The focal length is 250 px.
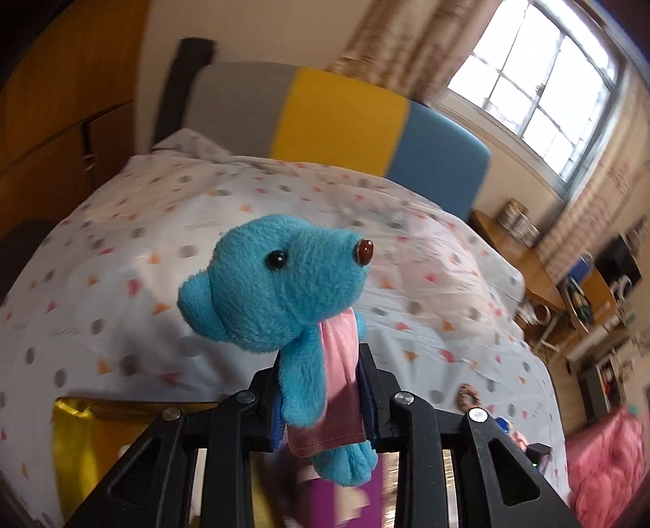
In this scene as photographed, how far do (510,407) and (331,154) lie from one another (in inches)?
34.64

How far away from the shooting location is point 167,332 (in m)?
0.306

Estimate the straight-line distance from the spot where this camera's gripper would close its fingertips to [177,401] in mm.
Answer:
251

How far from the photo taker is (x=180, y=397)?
0.854ft

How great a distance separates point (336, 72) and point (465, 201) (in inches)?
27.70

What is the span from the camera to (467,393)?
0.379 meters

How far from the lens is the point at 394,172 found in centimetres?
75.7

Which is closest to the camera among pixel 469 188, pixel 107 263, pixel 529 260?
pixel 107 263

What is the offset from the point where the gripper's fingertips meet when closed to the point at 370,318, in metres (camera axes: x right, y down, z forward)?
(0.087, 0.027, 0.311)

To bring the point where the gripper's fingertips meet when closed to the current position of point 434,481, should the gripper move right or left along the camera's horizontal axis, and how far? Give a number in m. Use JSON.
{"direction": "right", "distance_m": 0.026}

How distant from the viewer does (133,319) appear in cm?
30.2

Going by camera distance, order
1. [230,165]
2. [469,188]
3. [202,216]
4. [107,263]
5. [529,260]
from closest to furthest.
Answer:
[107,263] < [202,216] < [230,165] < [469,188] < [529,260]

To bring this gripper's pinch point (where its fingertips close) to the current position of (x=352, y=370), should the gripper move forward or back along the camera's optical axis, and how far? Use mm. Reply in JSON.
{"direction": "back", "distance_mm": 34}

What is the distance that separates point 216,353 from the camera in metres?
0.321

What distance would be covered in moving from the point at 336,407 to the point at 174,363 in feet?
0.956

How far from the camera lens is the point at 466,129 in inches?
33.25

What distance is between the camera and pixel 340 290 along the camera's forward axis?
0.079 m

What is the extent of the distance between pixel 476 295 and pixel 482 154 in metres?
0.606

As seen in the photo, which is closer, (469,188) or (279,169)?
(279,169)

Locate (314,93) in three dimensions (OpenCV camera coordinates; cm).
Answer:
(-2.5, -61.2, 63.2)

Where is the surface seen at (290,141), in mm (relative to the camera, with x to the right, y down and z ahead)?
(-104, -464, 719)

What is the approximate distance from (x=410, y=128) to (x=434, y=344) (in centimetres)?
68.0

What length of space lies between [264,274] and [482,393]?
52.9cm

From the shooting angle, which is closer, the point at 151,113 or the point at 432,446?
the point at 432,446

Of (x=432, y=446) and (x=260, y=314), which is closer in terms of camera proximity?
(x=432, y=446)

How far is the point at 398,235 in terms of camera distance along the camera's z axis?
2.012 ft

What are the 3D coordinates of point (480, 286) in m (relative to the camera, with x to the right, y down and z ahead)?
(0.401, 0.006, 0.545)
